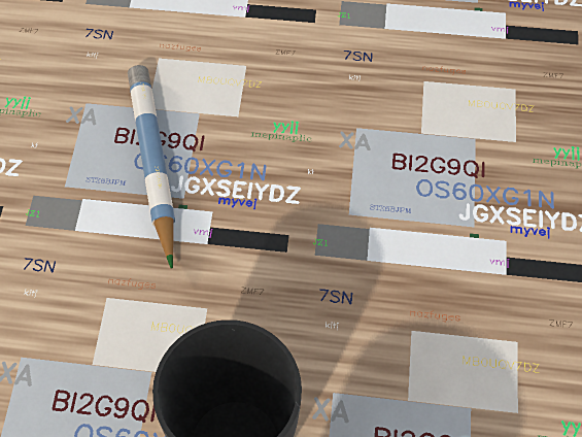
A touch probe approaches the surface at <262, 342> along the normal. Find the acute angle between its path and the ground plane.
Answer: 1°.
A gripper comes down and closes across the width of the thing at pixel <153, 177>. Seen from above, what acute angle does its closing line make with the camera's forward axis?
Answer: 78°.
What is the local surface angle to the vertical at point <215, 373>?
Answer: 6°.
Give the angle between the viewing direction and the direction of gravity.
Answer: 29°.
